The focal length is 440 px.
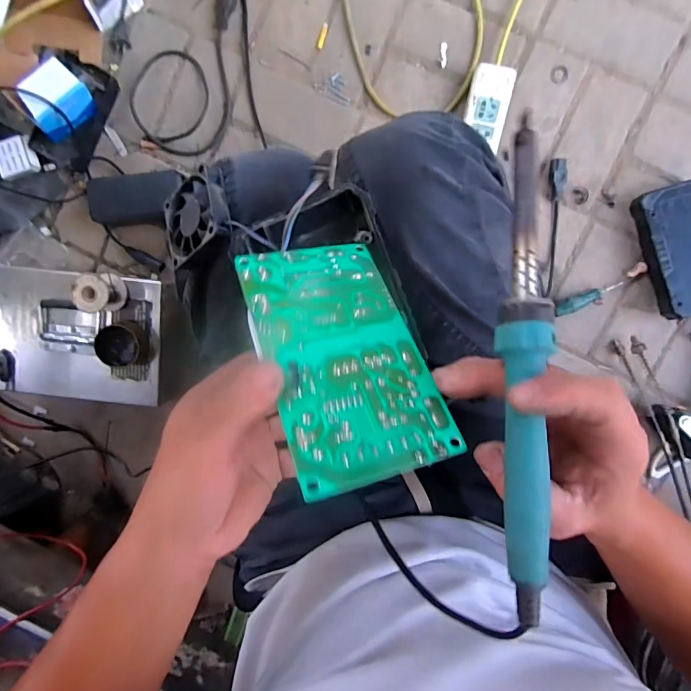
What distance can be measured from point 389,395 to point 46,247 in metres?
0.763

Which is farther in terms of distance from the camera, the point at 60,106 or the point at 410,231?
the point at 60,106

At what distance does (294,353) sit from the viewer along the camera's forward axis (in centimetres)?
23.5

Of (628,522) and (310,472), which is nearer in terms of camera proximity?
(310,472)

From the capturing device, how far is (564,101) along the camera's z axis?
0.672 metres

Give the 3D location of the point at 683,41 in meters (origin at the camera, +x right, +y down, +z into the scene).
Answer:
(0.500, -0.449, 0.651)

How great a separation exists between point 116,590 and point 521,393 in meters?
0.228

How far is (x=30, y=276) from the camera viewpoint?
683mm

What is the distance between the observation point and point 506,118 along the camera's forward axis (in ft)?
2.130

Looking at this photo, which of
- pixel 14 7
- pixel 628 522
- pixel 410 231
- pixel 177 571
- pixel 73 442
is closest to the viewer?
pixel 177 571

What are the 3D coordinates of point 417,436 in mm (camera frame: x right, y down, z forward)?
(36, 46, 221)

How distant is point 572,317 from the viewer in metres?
0.716

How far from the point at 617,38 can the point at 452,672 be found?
834 millimetres

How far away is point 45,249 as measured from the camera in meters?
0.747

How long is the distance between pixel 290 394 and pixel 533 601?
0.476 feet

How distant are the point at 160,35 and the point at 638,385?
3.065 ft

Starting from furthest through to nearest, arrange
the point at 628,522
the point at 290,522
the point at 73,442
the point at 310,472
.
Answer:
the point at 73,442, the point at 290,522, the point at 628,522, the point at 310,472

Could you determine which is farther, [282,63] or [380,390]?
[282,63]

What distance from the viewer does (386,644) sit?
0.917 feet

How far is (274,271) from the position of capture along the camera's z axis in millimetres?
265

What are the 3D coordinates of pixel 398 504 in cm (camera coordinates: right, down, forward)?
(4.4, 13.2, 36.6)

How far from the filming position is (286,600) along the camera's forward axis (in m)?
0.366

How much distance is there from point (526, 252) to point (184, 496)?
0.210 meters
